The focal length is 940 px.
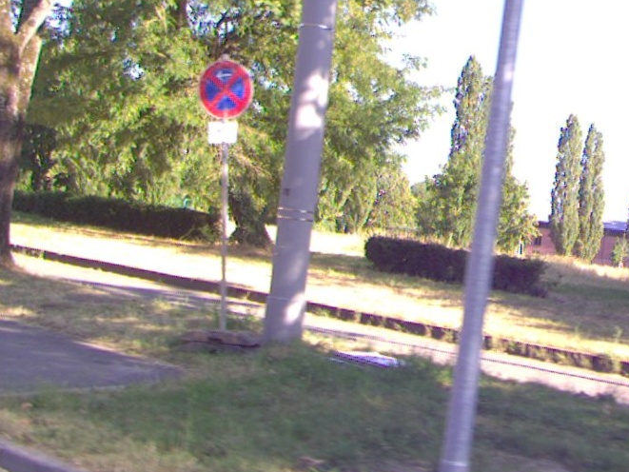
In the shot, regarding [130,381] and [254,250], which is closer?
[130,381]

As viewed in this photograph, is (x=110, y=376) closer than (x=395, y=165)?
Yes

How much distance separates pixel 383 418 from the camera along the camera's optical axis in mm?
7002

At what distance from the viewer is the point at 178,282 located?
17986mm

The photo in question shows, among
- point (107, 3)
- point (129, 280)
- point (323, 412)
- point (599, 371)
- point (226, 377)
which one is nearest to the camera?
point (323, 412)

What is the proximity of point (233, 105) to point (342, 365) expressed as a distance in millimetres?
2842

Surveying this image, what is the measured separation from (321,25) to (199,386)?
430 centimetres

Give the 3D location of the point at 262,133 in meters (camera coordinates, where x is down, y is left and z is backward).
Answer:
(-2.62, 1.28, -26.49)

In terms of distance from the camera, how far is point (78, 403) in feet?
25.2

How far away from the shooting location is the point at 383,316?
47.7ft

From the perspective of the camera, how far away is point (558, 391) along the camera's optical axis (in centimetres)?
902

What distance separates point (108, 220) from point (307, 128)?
2261 cm

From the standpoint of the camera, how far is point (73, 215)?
111 ft

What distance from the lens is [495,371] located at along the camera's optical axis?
1087cm

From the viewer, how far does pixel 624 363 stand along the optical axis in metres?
11.3

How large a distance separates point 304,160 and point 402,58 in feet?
61.7

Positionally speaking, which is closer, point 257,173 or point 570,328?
point 570,328

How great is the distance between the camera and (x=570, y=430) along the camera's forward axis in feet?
23.6

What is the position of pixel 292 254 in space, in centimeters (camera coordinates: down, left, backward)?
(19, 21, -1066)

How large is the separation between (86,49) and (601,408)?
1887cm

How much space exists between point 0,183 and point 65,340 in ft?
18.3

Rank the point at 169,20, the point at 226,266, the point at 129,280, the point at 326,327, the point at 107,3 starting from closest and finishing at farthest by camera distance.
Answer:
the point at 326,327 < the point at 129,280 < the point at 226,266 < the point at 169,20 < the point at 107,3

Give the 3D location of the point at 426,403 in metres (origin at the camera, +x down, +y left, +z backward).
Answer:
(1.32, -0.91, -7.68)
